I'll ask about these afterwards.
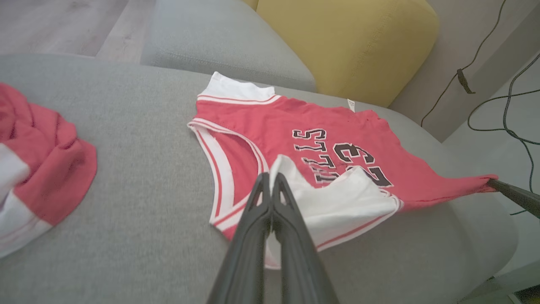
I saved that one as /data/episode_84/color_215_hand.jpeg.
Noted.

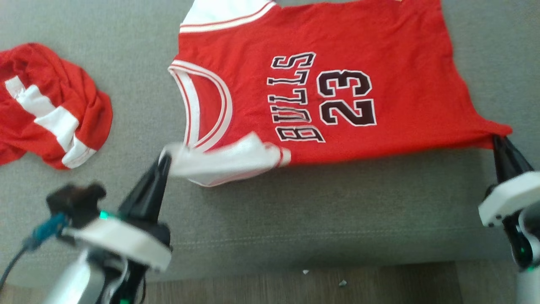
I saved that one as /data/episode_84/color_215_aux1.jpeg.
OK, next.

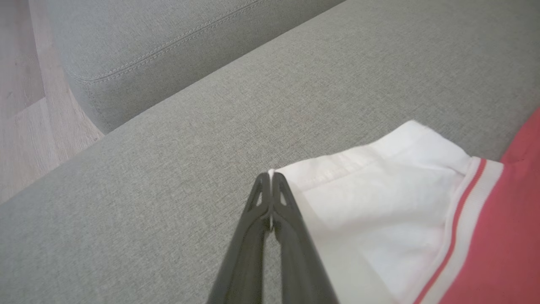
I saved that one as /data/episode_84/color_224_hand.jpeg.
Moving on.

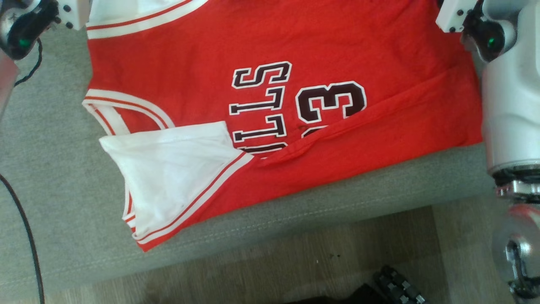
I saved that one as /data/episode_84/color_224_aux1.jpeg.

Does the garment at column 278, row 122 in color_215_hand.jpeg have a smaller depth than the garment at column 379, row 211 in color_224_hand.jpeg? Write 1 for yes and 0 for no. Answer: 0
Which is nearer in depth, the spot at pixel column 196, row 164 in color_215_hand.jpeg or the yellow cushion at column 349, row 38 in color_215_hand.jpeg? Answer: the spot at pixel column 196, row 164 in color_215_hand.jpeg
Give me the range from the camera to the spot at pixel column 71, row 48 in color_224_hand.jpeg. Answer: 0.299m
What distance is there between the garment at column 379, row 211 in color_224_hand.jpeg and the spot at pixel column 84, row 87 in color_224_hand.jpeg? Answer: 0.398m
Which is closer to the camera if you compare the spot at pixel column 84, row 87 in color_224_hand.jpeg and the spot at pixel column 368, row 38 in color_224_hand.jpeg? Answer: the spot at pixel column 368, row 38 in color_224_hand.jpeg
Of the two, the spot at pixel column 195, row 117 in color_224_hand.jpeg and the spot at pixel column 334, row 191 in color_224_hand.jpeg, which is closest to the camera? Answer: the spot at pixel column 334, row 191 in color_224_hand.jpeg
